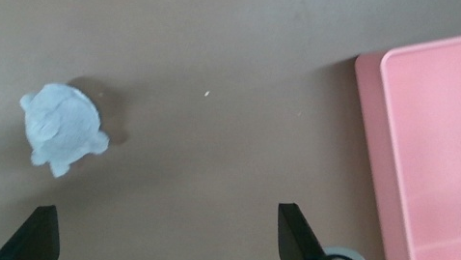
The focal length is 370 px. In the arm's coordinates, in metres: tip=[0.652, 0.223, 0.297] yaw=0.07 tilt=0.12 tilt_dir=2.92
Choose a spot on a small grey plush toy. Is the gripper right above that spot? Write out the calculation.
Small grey plush toy: at (63, 122)
Spot straight below the gripper: (210, 103)
Gap right in the image ≈ -0.172 m
Gap up in the image ≈ -0.018 m
Image right, in the arm's axes = (cos(yaw), sin(yaw)) = (cos(0.07), sin(0.07)) = (0.998, 0.070)
Image up, in the arm's axes = (-sin(yaw), cos(yaw)) = (-0.070, 0.998)
Move = gap right × image right + gap up × image up = -0.172 × (0.998, 0.070) + (-0.018) × (-0.070, 0.998) = (-0.170, -0.030) m
Target = tip + move = (0.652, 0.223) + (-0.170, -0.030) = (0.482, 0.193) m
Distance to move = √((-0.170)² + (-0.030)²) = 0.173 m
Lined up (within 0.02 m)? 0.173 ≥ 0.02, so no
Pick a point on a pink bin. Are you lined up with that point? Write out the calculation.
Pink bin: at (429, 95)
Spot straight below the gripper: (210, 103)
Gap right in the image ≈ 0.257 m
Gap up in the image ≈ 0.011 m
Image right, in the arm's axes = (cos(yaw), sin(yaw)) = (cos(0.07), sin(0.07)) = (0.998, 0.070)
Image up, in the arm's axes = (-sin(yaw), cos(yaw)) = (-0.070, 0.998)
Move = gap right × image right + gap up × image up = 0.257 × (0.998, 0.070) + 0.011 × (-0.070, 0.998) = (0.256, 0.029) m
Target = tip + move = (0.652, 0.223) + (0.256, 0.029) = (0.908, 0.252) m
Distance to move = √(0.256² + 0.029²) = 0.258 m
Lined up (within 0.02 m)? 0.258 ≥ 0.02, so no
